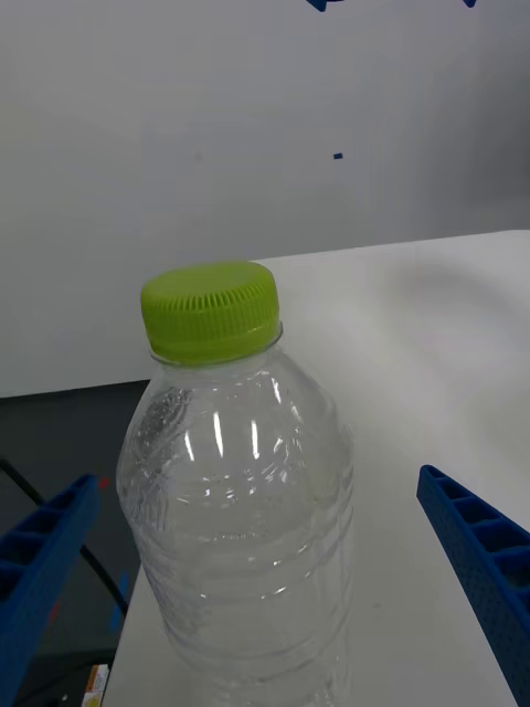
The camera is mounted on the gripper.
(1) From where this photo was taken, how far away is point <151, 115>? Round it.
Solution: 142 cm
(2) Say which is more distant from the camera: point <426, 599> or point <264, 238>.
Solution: point <264, 238>
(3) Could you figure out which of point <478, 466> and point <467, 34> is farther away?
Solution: point <467, 34>
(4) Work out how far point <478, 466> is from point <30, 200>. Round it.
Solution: 167 cm
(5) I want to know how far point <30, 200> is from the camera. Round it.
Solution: 152 cm
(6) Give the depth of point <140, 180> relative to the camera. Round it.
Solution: 151 cm
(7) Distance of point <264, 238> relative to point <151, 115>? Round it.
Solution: 55 cm
